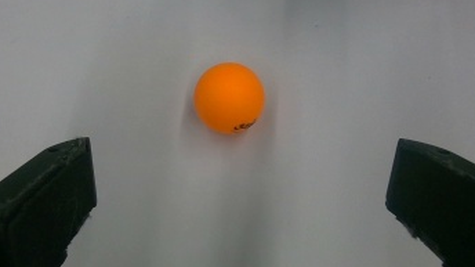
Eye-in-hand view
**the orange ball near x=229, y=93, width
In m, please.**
Roughly 0.038 m.

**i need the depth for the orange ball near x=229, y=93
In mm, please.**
157 mm or so.

